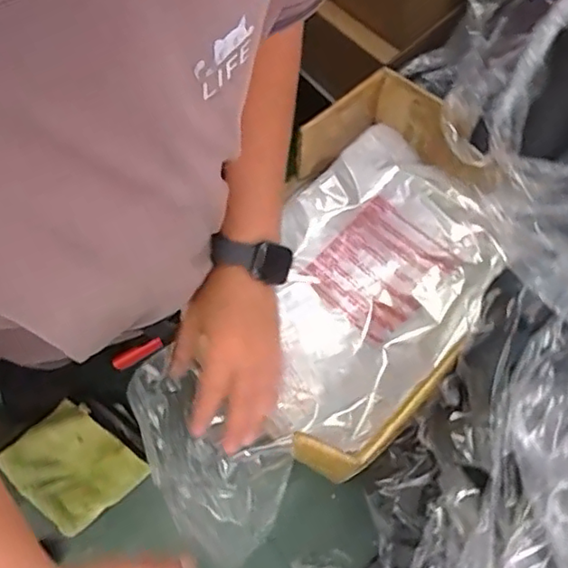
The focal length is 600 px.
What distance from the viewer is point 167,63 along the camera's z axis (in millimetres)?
288

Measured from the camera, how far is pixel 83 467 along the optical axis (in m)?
0.772

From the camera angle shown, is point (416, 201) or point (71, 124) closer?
point (71, 124)

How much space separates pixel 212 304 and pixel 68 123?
31.0 centimetres

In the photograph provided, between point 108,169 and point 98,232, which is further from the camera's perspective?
point 98,232

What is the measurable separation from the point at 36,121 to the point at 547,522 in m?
0.471

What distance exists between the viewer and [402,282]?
0.804 meters

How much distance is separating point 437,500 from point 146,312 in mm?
393

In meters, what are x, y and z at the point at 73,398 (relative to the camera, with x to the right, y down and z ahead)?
(-0.281, 0.153, 0.797)

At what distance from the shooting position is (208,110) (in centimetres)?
34.0

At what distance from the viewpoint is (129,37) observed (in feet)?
0.856

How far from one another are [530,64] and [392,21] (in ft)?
1.979

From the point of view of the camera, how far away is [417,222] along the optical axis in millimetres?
832

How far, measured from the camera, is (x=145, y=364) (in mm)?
736

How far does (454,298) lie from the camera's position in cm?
78.9

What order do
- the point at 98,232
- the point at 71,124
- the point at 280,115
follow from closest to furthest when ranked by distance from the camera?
the point at 71,124 < the point at 98,232 < the point at 280,115

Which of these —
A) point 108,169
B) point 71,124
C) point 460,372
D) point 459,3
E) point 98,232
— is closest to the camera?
point 71,124

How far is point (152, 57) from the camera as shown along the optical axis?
27.7 centimetres

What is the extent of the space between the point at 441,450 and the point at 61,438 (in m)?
0.479

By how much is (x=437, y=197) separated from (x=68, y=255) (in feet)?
1.974

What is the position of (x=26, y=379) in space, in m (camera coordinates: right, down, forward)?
(-0.339, 0.126, 0.786)

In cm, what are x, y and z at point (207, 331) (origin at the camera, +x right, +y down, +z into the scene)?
(-7.2, 4.5, 56.3)

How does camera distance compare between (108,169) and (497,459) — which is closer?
(108,169)
